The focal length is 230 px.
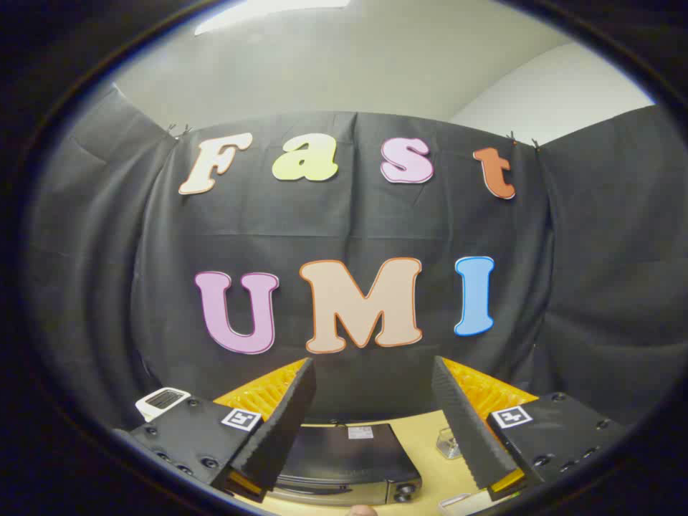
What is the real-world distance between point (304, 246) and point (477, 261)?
1.949 ft

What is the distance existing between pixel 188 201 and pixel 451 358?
3.800 feet

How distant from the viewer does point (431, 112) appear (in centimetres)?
207.6

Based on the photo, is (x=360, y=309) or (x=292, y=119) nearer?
(x=360, y=309)

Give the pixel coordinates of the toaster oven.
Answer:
(345, 459)

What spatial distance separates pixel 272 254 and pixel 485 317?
0.765m

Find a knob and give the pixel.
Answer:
(406, 491)

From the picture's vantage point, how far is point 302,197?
0.746 metres

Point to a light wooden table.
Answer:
(427, 472)

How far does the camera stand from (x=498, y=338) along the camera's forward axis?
2.258ft

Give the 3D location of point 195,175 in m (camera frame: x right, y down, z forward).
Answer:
(-0.616, -0.382, 0.755)

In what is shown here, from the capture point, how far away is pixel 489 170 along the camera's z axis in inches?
32.01

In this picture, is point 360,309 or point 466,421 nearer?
point 466,421

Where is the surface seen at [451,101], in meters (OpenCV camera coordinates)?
(1.095, -2.061, 1.864)

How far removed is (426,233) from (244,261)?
597mm

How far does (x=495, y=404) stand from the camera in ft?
0.217

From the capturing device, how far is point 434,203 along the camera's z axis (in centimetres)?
76.3

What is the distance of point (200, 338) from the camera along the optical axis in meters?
0.648

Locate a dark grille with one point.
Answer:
(163, 403)

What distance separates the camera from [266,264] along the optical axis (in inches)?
27.66

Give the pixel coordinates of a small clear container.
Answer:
(448, 443)
